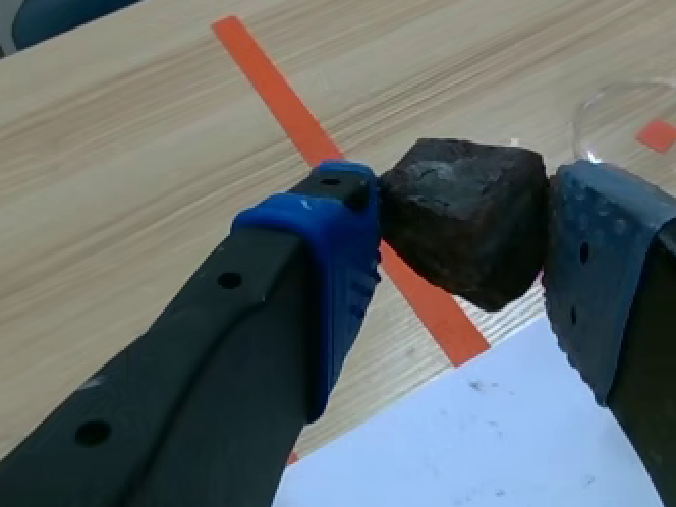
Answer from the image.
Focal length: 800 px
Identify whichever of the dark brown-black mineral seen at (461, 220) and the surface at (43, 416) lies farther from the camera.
the surface at (43, 416)
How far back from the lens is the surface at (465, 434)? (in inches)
14in
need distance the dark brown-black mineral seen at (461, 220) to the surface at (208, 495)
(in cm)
6cm
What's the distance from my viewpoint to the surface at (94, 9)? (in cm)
114cm
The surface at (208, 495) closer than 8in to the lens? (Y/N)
Y
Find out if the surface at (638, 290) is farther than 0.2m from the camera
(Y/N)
N
